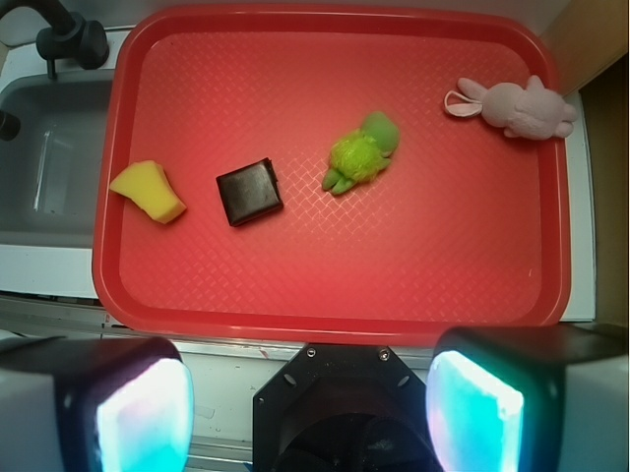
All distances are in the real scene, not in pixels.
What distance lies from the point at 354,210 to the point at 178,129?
0.192 m

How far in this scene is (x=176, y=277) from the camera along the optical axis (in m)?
0.304

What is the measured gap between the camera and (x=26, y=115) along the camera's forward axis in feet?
1.114

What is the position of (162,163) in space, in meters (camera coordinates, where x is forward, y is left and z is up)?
(0.317, 0.135, 0.076)

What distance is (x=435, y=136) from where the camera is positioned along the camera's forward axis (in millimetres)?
314

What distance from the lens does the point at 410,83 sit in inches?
12.61

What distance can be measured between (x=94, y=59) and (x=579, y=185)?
1.709 feet

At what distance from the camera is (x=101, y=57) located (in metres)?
0.329

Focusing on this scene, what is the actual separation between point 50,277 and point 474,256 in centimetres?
42.5

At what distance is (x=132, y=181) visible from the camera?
294 mm

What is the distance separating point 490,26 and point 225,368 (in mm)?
428

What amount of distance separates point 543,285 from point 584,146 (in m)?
0.154

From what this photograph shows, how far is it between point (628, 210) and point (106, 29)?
566 millimetres

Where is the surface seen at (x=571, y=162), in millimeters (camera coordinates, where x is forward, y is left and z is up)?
(307, -277, 79)

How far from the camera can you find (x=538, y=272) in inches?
11.87

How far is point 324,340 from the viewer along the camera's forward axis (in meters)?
0.281

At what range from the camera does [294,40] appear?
0.327 m

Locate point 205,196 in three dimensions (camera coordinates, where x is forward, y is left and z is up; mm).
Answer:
(312, 91, 43)
